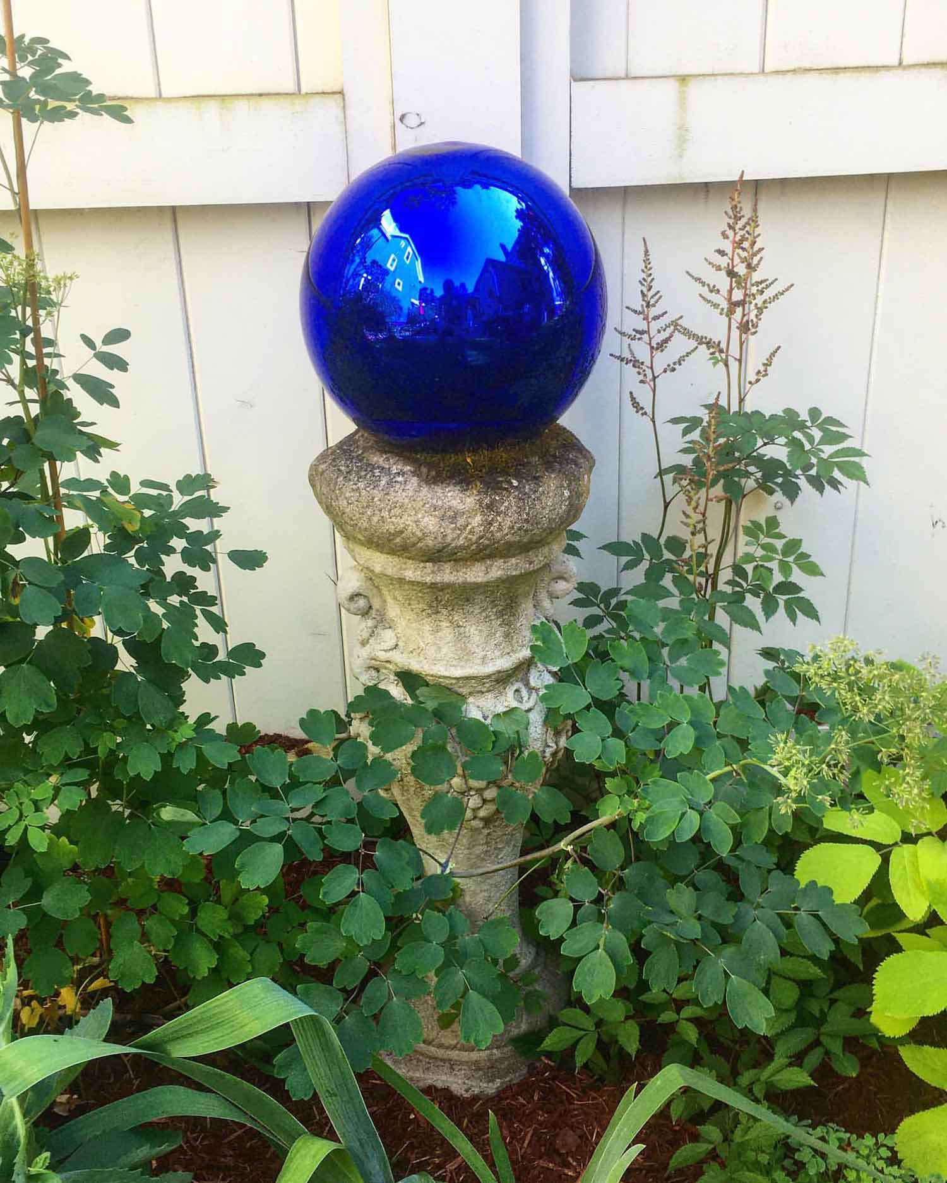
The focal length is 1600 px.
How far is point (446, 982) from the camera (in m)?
1.346
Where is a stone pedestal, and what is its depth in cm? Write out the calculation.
Position in the image: (461, 638)
Edges: (451, 453), (480, 1092)
Apparent size = √((480 - 451)² + (1092 - 453)²) = 640 px
Actual size ≈ 57.6 cm
Distance from the camera = focal length · actual size / apparent size = 1600 · 57.6 / 640 = 144.0 cm
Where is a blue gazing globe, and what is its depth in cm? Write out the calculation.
Position in the image: (452, 300)
Edges: (431, 146), (476, 446)
Apparent size = √((476 - 431)² + (446 - 146)²) = 303 px
Actual size ≈ 25.0 cm
Distance from the camera = focal length · actual size / apparent size = 1600 · 25.0 / 303 = 132.0 cm
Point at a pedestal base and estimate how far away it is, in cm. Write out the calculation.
Position in the image: (473, 1060)
Edges: (412, 1084), (566, 996)
Apparent size = √((566 - 412)² + (1084 - 996)²) = 177 px
Actual size ≈ 17.8 cm
Distance from the camera = focal length · actual size / apparent size = 1600 · 17.8 / 177 = 160.9 cm
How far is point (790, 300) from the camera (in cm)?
179.9
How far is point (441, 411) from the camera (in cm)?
134.2
